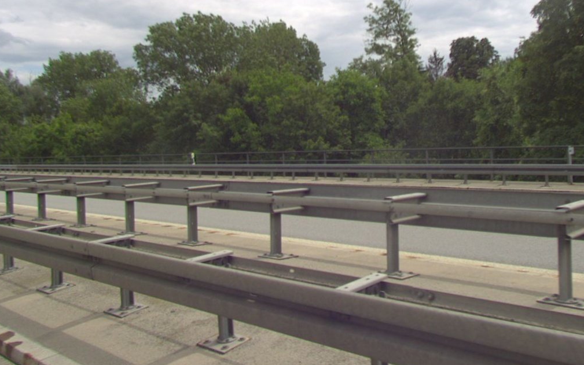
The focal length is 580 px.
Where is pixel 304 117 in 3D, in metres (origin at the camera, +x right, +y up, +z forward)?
(0.98, 4.88, 44.38)

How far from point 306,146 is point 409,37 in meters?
35.0

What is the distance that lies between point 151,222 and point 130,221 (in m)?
0.37

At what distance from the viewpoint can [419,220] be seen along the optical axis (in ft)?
15.5

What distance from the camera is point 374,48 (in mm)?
70934

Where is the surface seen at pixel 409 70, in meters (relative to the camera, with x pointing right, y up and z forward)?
(11.13, 10.28, 53.75)

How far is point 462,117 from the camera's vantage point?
4008cm

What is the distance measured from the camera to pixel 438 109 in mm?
41792

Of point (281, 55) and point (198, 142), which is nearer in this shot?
point (198, 142)

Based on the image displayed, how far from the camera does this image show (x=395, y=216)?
172 inches

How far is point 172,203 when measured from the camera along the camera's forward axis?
279 inches

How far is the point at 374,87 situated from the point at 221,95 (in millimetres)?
12917

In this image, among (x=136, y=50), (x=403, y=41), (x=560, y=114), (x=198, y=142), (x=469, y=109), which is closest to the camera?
(x=560, y=114)

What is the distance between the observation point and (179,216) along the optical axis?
10492 mm

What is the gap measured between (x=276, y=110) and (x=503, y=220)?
3960 centimetres

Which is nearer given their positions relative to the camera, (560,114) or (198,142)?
(560,114)

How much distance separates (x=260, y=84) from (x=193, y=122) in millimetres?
6620

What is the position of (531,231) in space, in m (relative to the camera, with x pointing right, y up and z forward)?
(1.69, -0.34, 3.99)

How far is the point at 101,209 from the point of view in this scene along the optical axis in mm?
12381

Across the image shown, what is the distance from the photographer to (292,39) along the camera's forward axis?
74.0 meters

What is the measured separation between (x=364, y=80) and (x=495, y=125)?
15.7m

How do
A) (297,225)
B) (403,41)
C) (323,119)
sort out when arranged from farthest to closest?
(403,41)
(323,119)
(297,225)

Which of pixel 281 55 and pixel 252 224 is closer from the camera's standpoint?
pixel 252 224
